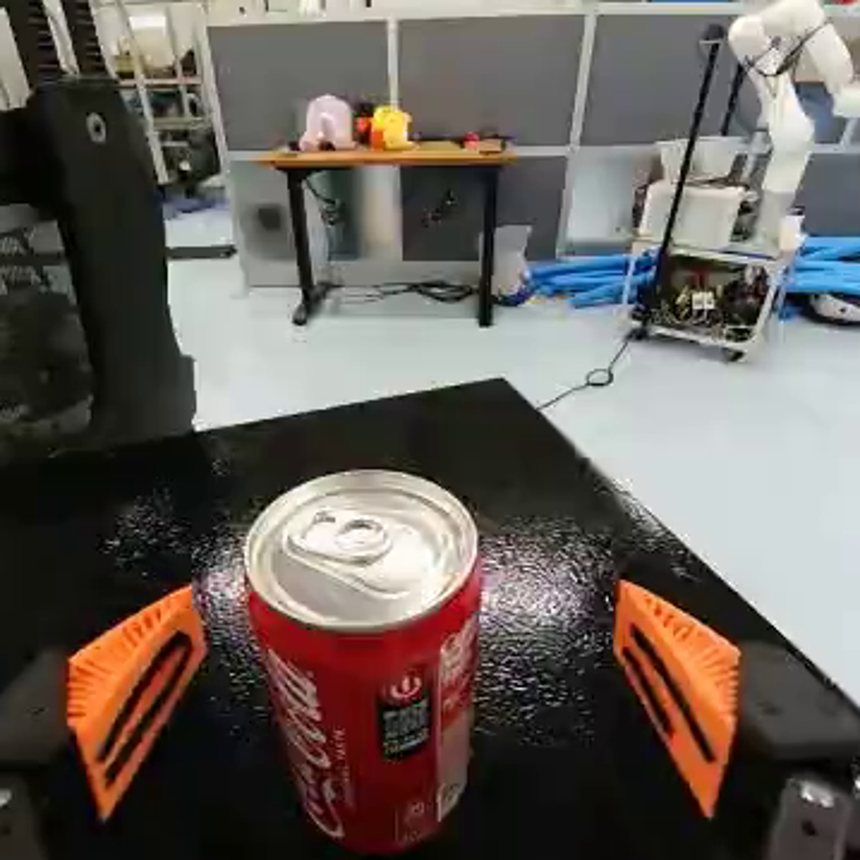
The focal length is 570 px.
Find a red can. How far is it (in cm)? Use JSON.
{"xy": [372, 710], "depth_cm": 13.2}
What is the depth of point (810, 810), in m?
0.10
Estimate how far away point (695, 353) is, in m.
2.45
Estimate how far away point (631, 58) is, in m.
2.45
